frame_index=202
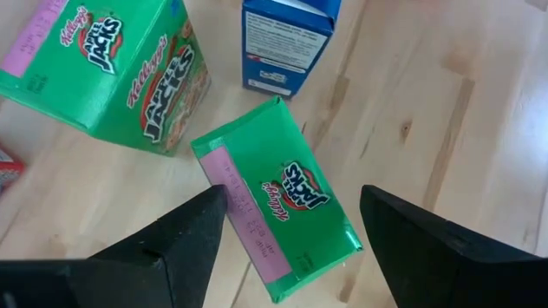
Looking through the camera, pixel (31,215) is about 210 mm away.
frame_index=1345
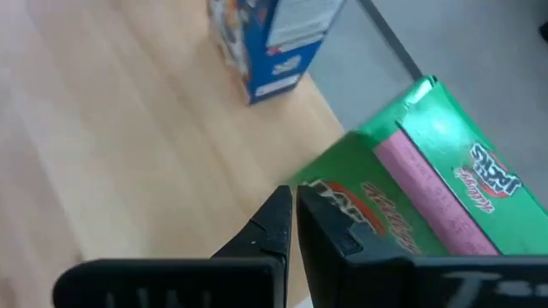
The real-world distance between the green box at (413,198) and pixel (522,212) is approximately 36 mm.
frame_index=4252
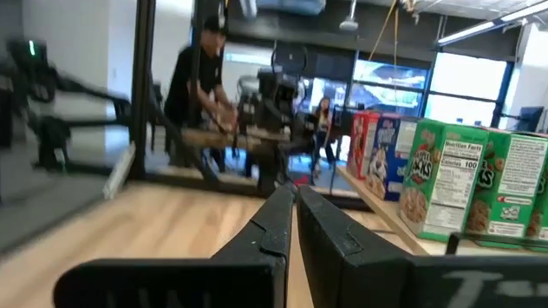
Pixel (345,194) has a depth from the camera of 860 mm.
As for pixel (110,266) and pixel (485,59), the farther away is pixel (485,59).
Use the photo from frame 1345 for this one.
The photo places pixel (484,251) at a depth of 82 mm.
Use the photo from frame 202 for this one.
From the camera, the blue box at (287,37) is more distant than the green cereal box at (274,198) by 26 mm.
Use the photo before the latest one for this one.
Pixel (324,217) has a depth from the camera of 77 mm.
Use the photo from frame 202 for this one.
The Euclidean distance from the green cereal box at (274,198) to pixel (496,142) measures 249 mm.
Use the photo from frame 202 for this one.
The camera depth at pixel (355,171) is 238 mm.
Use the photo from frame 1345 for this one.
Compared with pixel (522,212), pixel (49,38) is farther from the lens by 112 mm.
